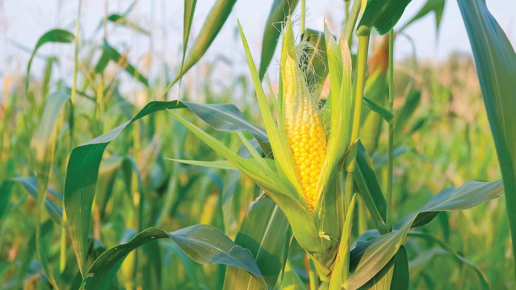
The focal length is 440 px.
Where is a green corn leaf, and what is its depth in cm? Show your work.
Position in the image: (93, 158)
Endpoints: (65, 203), (233, 105)
Size in pixels = √((233 - 65)² + (203 - 105)²) = 194 px
Real size ≈ 22.0 cm
Distance = focal length × real size / size in pixels = 440 × 22.0 / 194 = 49.9 cm
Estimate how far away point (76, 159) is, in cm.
48.8
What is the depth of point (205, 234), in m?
0.488
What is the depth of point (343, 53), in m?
0.385
